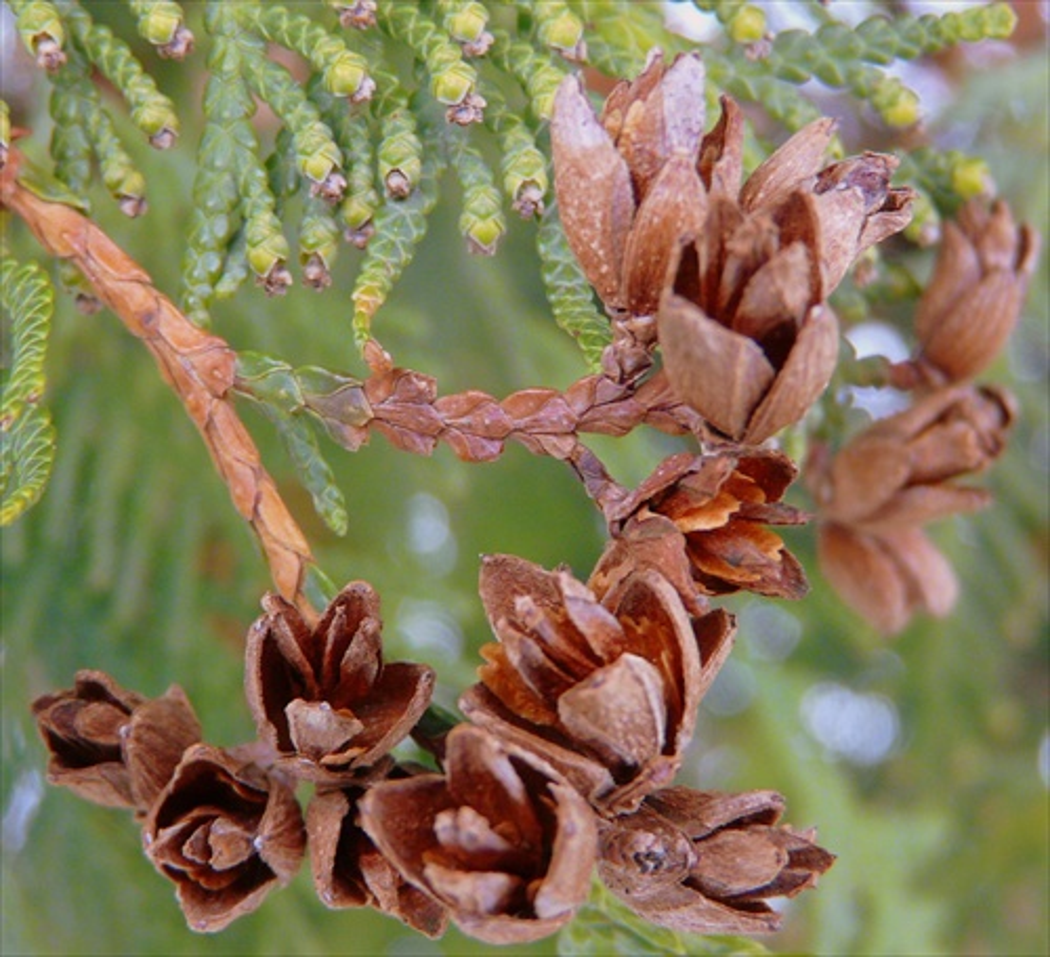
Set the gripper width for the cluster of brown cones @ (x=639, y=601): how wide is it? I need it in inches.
I'd estimate 1.0 inches.
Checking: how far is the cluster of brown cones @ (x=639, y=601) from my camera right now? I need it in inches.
3.3 inches from the camera.
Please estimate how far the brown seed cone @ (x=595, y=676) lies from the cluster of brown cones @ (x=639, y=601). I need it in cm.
That's roughly 0.5 centimetres.
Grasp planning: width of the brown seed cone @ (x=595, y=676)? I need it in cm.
My estimate is 1.0 centimetres.
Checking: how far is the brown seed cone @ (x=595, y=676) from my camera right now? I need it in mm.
It's 80 millimetres away.
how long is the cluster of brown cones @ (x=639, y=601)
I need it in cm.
close to 4.4 centimetres
